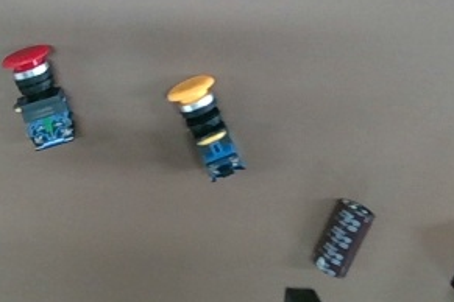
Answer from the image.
Q1. To make the orange-capped button at (203, 120) bump the red-capped button at (36, 94) by a sideways shove, should the shove go rightward or leftward, as the camera sees it?
A1. Leftward.

Q2. Measuring sideways from the red-capped button at (36, 94), which edge of the frame, right or left, could a ruler reach in the shortest distance?
A2. Left.

